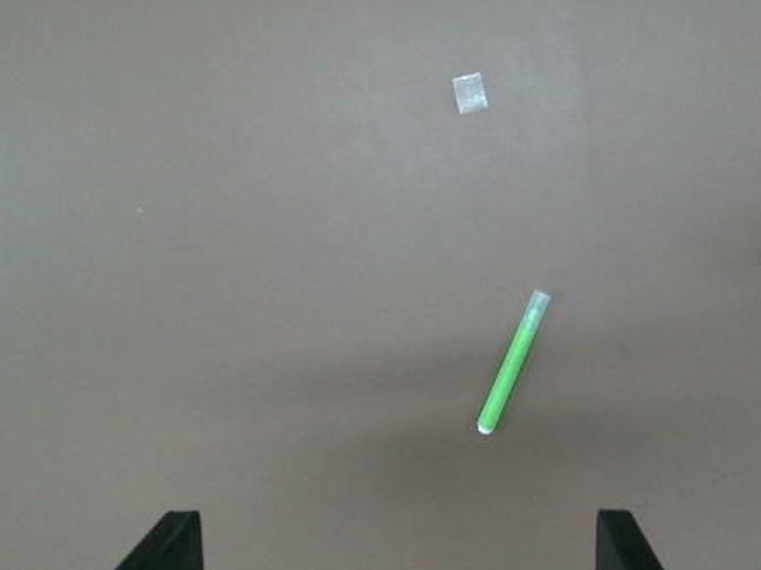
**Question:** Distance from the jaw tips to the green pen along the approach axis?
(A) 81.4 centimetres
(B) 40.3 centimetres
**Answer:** B

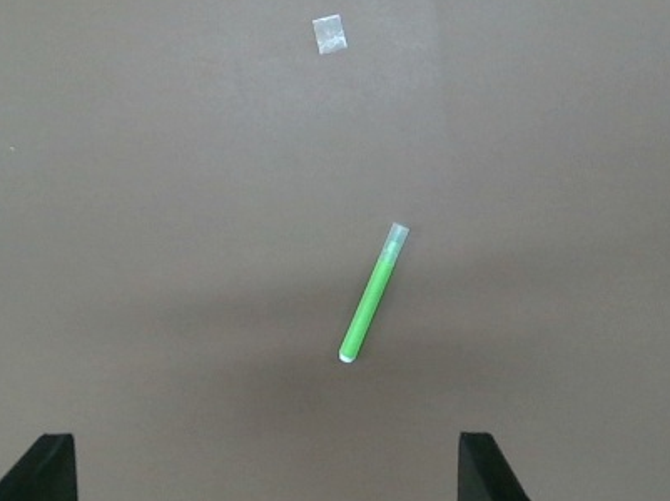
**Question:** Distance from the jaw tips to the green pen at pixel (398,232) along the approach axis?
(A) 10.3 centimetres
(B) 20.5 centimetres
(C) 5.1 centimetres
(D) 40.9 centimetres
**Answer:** D

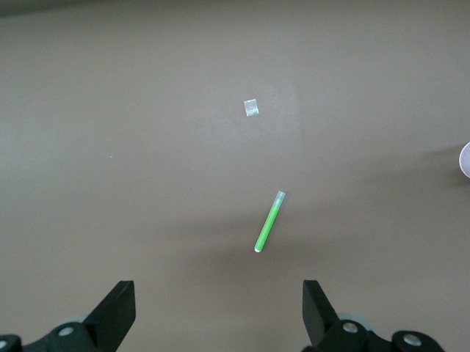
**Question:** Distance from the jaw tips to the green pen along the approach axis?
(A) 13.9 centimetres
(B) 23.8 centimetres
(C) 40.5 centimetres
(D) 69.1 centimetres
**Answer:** C

